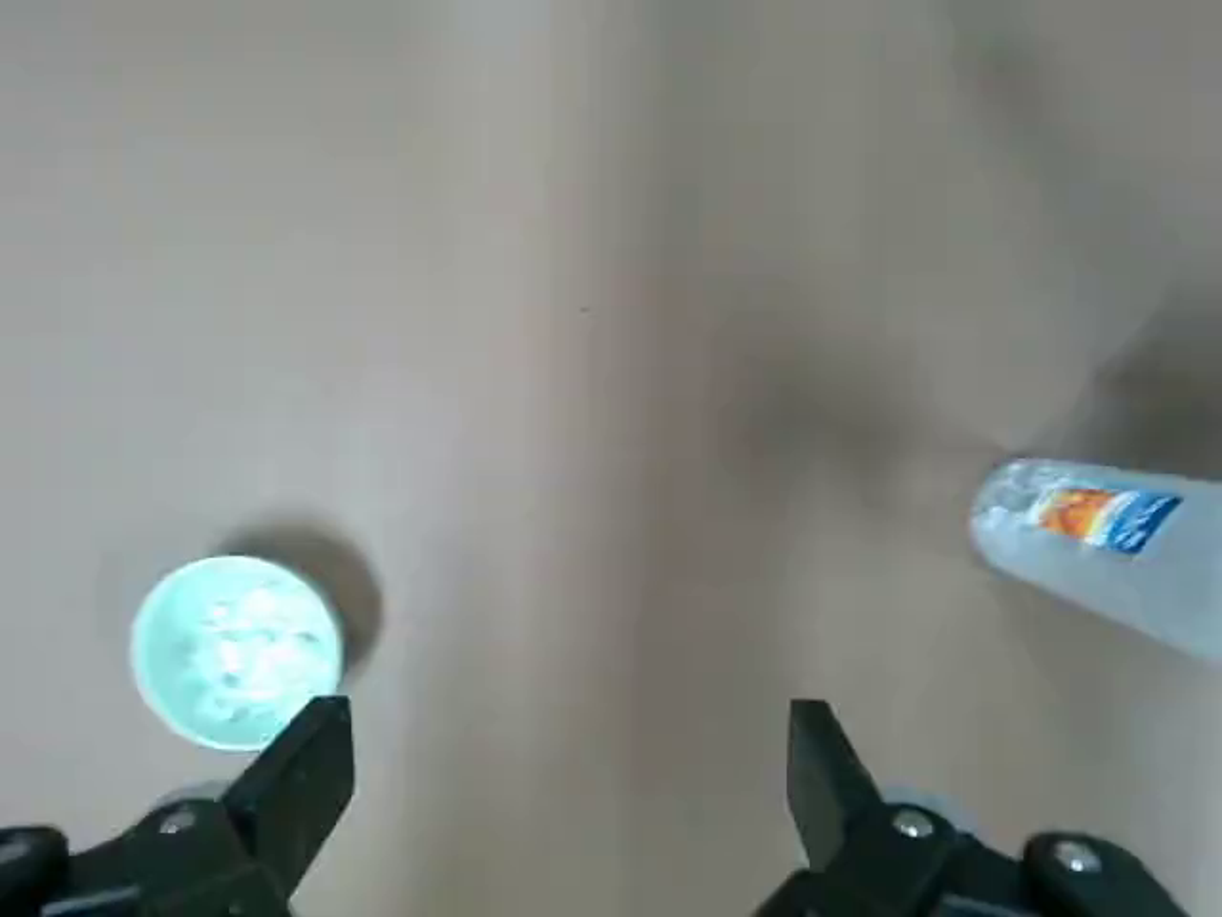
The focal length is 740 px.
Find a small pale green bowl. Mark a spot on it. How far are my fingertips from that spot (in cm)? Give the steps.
Where the fingertips would meet: at (575, 709), depth ≈ 15.6 cm
Small pale green bowl: at (235, 639), depth ≈ 52.6 cm
Forward = object depth - fingertip depth = 52.6 - 15.6 = 37.0 cm
Right of the fingertips ≈ -26.2 cm
Down from the fingertips ≈ 7.1 cm
Distance = √(forward² + right² + down²) = √(37.0² + (-26.2)² + 7.1²) = 45.9 cm
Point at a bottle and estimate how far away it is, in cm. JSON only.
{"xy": [1121, 543], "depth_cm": 39.8}
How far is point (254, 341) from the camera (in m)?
0.526
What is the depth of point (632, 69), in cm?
51.7
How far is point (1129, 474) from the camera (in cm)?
44.2
